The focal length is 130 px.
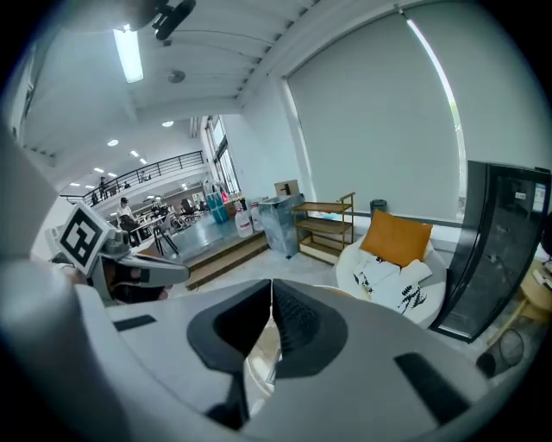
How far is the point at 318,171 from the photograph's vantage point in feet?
5.507

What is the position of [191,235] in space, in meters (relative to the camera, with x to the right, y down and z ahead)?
(-2.260, 0.450, 3.141)

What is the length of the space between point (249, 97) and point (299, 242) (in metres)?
2.611

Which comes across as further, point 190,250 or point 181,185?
point 181,185

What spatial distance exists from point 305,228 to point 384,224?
32.69 inches

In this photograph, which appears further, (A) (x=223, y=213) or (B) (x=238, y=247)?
(A) (x=223, y=213)

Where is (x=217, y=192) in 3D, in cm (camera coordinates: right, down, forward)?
(-162.8, -70.9, 342.7)

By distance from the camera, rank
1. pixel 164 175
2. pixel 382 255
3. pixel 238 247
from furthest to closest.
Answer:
pixel 164 175 > pixel 238 247 > pixel 382 255

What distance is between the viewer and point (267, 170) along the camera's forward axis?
228.1 cm

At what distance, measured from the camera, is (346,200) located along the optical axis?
1.495 meters

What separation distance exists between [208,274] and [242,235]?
0.909m

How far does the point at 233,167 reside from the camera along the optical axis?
4.214m

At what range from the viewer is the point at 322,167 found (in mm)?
1615

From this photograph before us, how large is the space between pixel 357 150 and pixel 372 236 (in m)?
0.901

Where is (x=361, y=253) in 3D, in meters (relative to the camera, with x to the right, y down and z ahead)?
(0.766, 0.313, 1.034)

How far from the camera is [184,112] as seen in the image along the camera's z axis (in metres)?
1.559

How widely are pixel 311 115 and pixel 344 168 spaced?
2.668 feet

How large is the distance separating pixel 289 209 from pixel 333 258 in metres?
0.779

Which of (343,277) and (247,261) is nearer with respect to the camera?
(343,277)

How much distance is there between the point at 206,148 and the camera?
223.62 inches

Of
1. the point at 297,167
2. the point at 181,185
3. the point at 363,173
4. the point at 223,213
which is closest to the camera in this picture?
the point at 363,173

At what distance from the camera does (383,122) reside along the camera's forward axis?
84.3 cm

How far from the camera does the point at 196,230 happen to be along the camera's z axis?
3.443 meters
